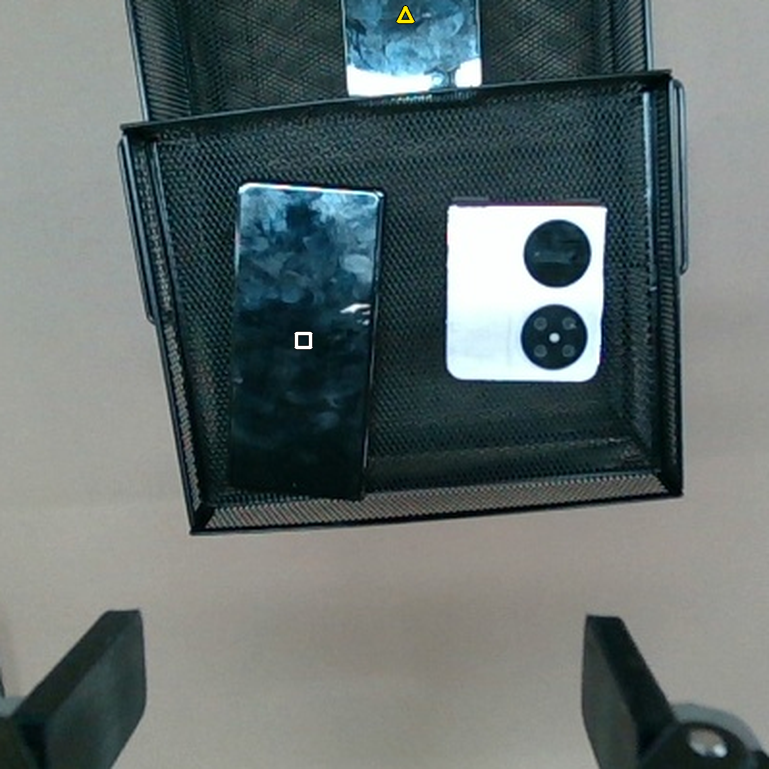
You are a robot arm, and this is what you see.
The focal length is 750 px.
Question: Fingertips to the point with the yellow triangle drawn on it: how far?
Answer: Approx. 0.344 m.

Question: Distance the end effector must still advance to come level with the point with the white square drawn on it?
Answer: Approx. 0.213 m.

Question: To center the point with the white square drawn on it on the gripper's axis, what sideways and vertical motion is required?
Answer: Left: 0.044 m, up: 0.045 m.

